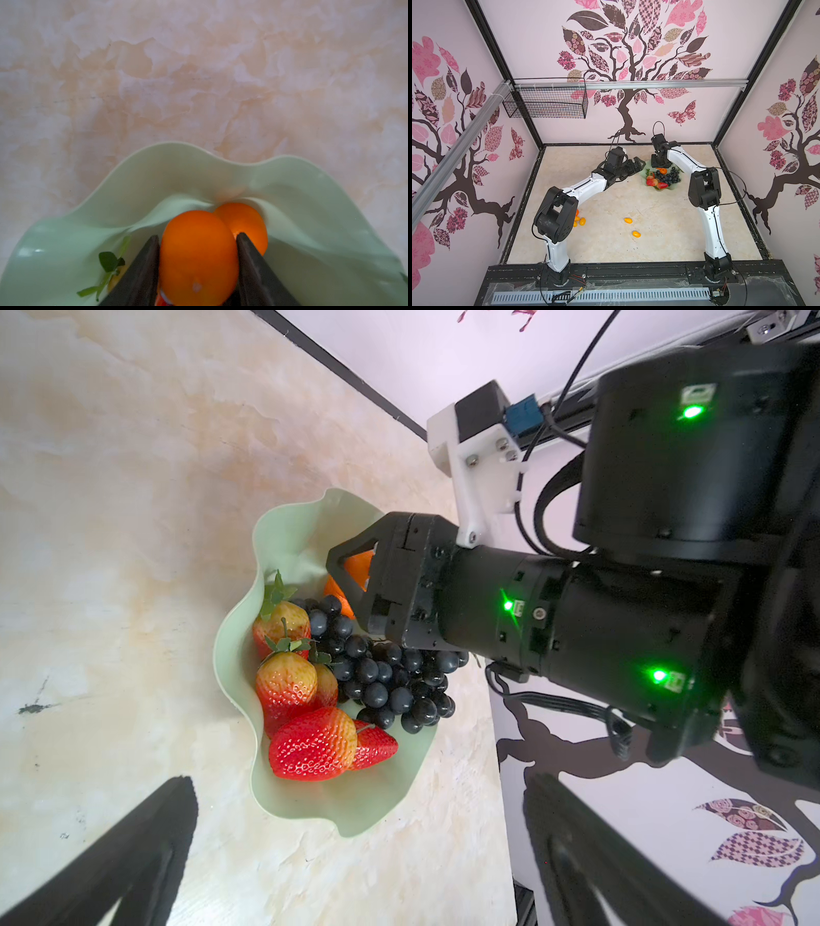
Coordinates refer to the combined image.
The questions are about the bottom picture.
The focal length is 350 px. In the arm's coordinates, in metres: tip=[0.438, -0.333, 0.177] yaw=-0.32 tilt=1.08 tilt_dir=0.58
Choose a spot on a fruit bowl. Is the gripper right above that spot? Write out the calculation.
Fruit bowl: at (301, 532)
Going straight down, the gripper lands at: (132, 756)
Offset right in the image ~ 0.072 m
Offset up in the image ~ 0.139 m
Image right, in the arm's axes = (cos(yaw), sin(yaw)) = (cos(-0.32), sin(-0.32)) = (0.949, -0.315)
Image up, in the arm's axes = (-sin(yaw), cos(yaw)) = (0.315, 0.949)
Move = offset right * image right + offset up * image up = 0.072 * (0.949, -0.315) + 0.139 * (0.315, 0.949) = (0.112, 0.109) m
New position = tip + move = (0.438, -0.333) + (0.112, 0.109) = (0.550, -0.224) m
Distance to move = sqrt(0.112**2 + 0.109**2) = 0.156 m
Lined up (within 0.02 m)? 0.156 >= 0.02, so no
